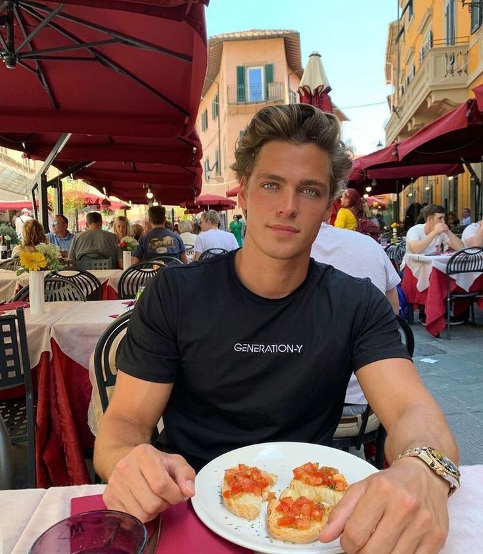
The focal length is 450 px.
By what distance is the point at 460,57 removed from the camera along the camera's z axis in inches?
495

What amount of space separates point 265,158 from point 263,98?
28364 millimetres

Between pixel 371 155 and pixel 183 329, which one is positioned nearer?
pixel 183 329

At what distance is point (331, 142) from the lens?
1634 mm

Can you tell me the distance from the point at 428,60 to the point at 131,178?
32.0 ft

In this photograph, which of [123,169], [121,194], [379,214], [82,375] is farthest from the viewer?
[379,214]

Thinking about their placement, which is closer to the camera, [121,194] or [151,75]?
[151,75]

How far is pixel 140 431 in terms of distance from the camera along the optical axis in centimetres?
131

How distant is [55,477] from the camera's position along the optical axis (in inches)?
110

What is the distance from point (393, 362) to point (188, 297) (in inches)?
27.6

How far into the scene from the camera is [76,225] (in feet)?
87.7

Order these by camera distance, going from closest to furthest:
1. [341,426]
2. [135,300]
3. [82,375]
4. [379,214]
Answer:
[341,426] < [82,375] < [135,300] < [379,214]

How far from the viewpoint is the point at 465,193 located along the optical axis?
47.3 feet

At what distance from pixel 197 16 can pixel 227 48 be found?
28354 mm

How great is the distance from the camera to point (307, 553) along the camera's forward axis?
80 cm

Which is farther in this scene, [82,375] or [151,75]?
[151,75]

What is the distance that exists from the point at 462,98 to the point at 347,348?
45.4 ft

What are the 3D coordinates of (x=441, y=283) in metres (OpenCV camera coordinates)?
(2.76, 0.09, 6.12)

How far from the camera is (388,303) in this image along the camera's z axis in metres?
1.60

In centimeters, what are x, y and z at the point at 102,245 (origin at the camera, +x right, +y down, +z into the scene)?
(-236, -54, 757)

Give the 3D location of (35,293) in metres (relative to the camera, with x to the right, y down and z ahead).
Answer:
(-1.52, 0.12, 3.30)

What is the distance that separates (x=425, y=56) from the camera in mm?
13430

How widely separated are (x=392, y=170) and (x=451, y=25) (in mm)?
6179
